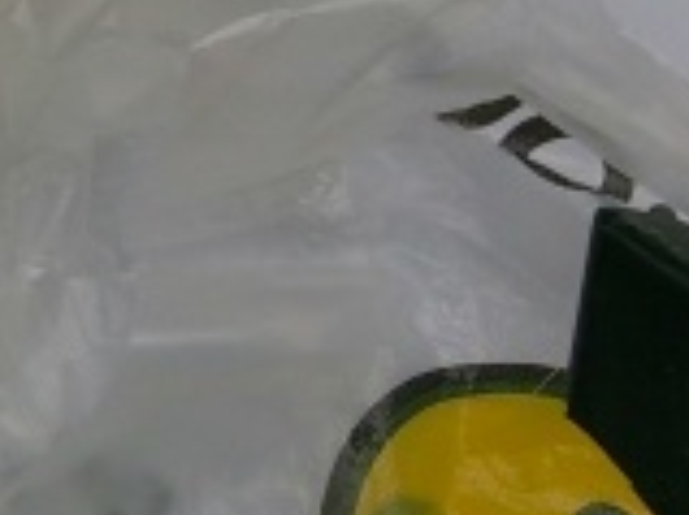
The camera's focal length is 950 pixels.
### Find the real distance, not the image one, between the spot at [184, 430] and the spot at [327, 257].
0.046 meters

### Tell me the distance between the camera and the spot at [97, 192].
0.180 meters

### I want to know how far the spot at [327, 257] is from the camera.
0.196 meters

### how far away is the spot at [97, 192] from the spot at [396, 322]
0.065 meters

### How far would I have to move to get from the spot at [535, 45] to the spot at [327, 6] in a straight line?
0.033 meters

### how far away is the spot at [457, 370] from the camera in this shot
0.194 meters

